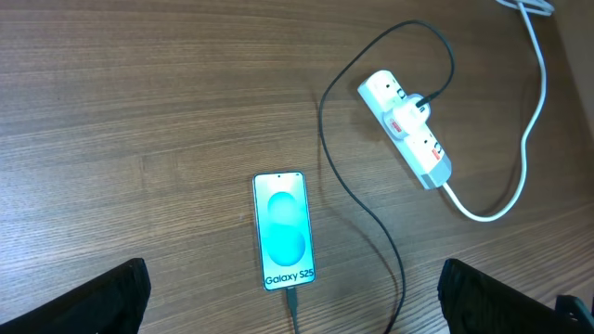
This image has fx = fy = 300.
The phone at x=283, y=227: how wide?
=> 0.070 m
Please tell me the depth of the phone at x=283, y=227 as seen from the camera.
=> 0.388 m
